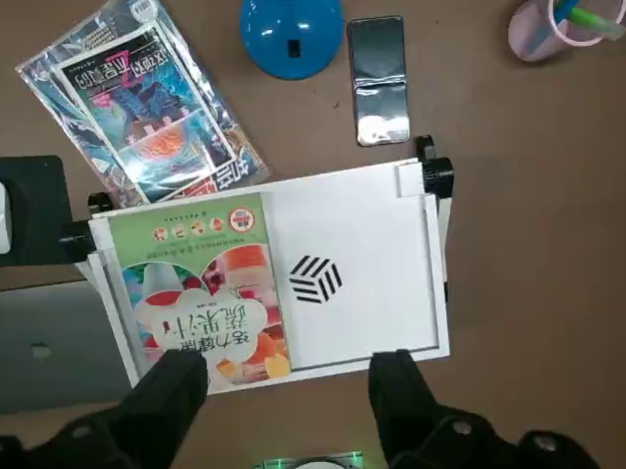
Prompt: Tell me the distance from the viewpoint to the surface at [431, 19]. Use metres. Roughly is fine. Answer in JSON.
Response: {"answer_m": 0.53}

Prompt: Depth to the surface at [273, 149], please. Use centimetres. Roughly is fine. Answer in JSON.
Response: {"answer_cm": 56}

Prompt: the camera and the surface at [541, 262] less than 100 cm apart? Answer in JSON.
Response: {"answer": true}

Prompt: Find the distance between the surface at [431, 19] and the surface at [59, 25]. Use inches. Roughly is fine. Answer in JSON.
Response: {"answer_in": 20}

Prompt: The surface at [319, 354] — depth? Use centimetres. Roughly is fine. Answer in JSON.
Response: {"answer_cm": 51}

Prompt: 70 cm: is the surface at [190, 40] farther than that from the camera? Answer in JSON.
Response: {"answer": false}

